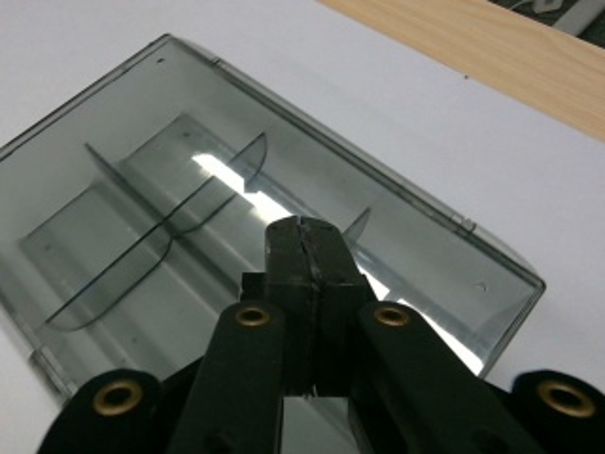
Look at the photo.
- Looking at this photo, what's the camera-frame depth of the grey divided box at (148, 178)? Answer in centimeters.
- approximately 20.6 cm
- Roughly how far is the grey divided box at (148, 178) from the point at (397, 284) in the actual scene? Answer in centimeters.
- approximately 13.3 cm
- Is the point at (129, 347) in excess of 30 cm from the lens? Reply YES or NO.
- NO
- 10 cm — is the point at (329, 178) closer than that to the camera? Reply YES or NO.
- NO
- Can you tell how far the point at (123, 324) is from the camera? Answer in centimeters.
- approximately 17.0 cm
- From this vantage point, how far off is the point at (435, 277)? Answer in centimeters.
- approximately 18.5 cm
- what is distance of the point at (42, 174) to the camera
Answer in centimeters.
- approximately 20.6 cm
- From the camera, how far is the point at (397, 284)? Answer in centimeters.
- approximately 18.3 cm
